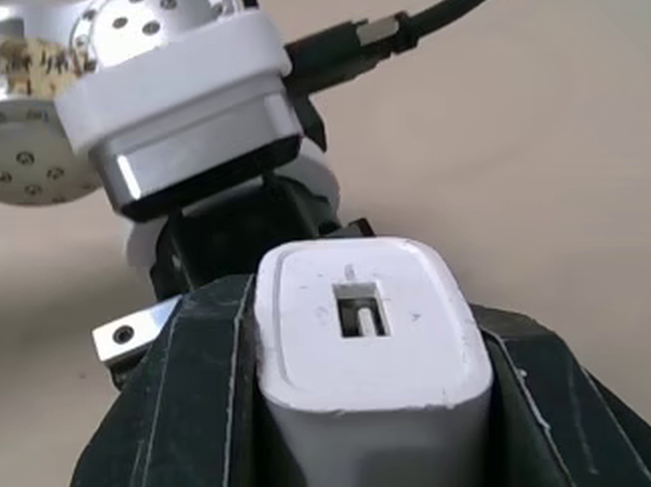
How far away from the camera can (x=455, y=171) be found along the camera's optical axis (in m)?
0.358

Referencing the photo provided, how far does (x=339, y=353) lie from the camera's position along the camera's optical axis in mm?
76

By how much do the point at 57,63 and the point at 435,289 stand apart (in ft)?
0.645

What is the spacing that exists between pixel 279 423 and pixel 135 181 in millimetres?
105

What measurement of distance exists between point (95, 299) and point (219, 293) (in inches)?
9.60

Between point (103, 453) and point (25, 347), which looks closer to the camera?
point (103, 453)

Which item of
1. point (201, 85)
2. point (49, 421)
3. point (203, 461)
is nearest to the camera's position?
point (203, 461)

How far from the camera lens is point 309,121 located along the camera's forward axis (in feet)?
0.706

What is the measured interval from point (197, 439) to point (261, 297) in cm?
2.3

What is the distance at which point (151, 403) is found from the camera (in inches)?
2.68

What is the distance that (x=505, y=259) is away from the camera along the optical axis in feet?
1.009

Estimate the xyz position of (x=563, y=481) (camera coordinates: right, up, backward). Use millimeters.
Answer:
(19, -19, -63)

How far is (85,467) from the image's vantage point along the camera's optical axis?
0.206 ft

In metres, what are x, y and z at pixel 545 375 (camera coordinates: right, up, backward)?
(0.020, -0.012, -0.074)

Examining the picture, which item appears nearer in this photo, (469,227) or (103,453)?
(103,453)

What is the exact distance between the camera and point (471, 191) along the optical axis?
345mm

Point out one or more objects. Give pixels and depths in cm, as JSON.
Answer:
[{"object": "white charger", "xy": [365, 413], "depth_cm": 6.9}, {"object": "metal prong", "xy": [121, 337], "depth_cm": 20.7}]

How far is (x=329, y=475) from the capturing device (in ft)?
0.236
